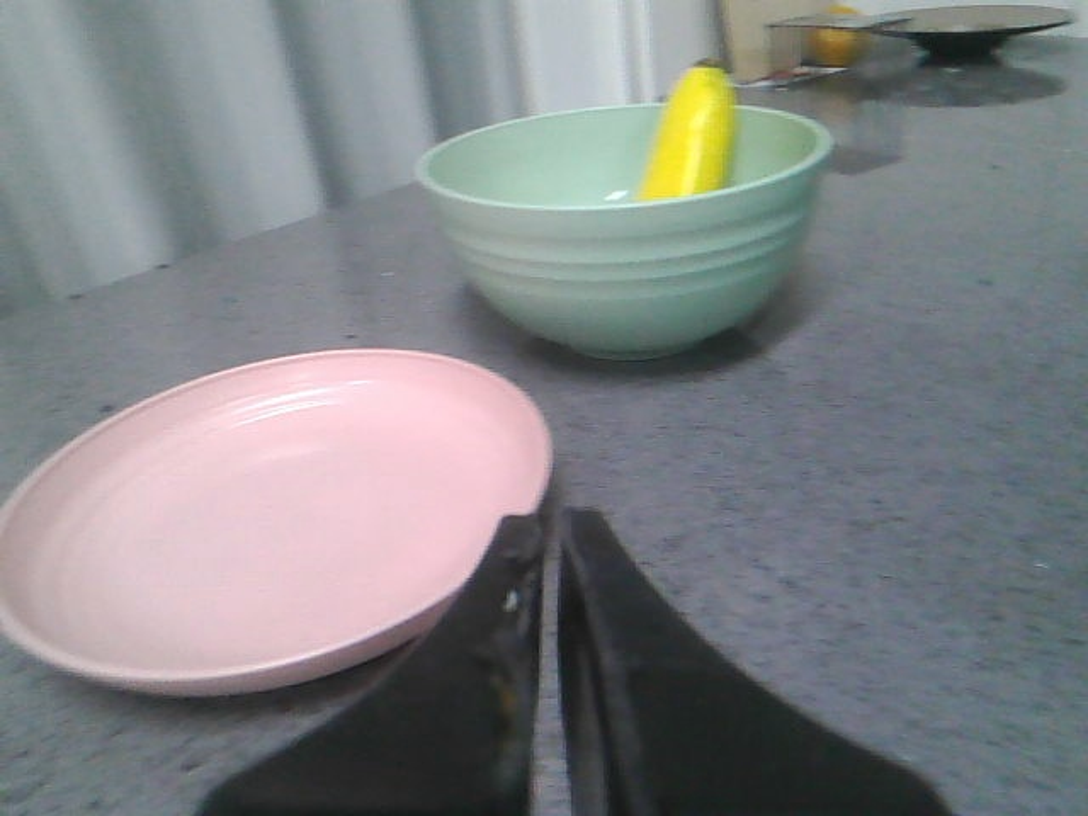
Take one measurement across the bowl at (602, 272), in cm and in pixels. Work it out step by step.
Real size ≈ 16.0 cm
Edge pixels: (444, 231), (804, 231)
Apparent size = 804 - 444 = 360 px
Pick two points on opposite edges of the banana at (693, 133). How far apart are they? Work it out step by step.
Real size ≈ 4.0 cm
Edge pixels: (660, 124), (732, 145)
Apparent size = √((732 - 660)² + (145 - 124)²) = 75 px
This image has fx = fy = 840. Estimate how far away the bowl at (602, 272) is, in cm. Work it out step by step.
Distance from the camera = focal length × real size / apparent size = 840 × 16.0 / 360 = 37.3 cm
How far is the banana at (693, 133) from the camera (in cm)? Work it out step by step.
Distance from the camera = focal length × real size / apparent size = 840 × 4.0 / 75 = 44.8 cm
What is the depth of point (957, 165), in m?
0.677
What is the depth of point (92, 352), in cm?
47.4
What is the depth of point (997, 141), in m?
0.728
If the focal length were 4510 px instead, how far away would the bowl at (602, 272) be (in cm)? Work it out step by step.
Distance from the camera = focal length × real size / apparent size = 4510 × 16.0 / 360 = 200.4 cm
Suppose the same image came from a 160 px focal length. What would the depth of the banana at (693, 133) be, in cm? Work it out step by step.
Distance from the camera = focal length × real size / apparent size = 160 × 4.0 / 75 = 8.5 cm
